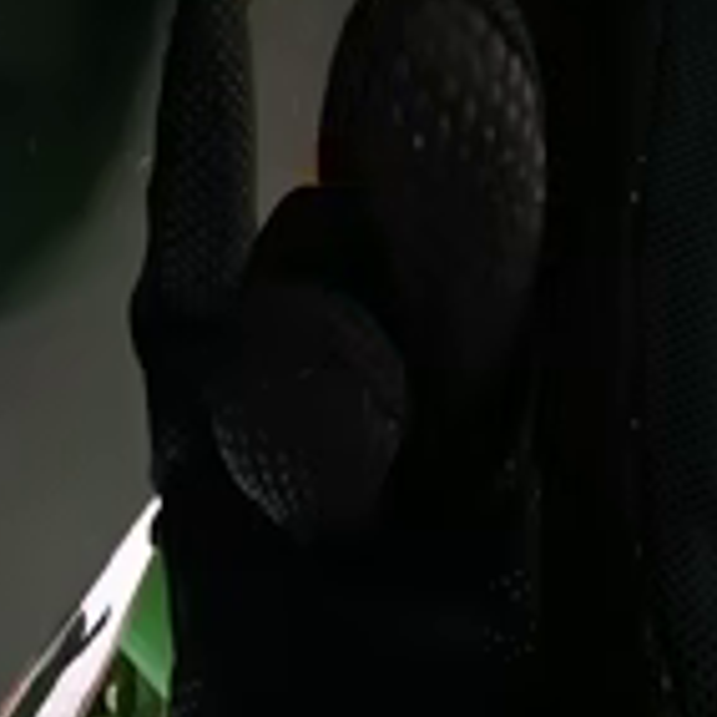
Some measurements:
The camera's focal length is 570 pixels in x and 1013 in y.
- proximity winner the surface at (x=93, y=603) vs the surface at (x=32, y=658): The surface at (x=32, y=658)
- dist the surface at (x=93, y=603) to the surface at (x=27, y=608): 99 millimetres
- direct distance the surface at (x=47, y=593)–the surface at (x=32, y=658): 36 millimetres
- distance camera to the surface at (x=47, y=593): 242 millimetres
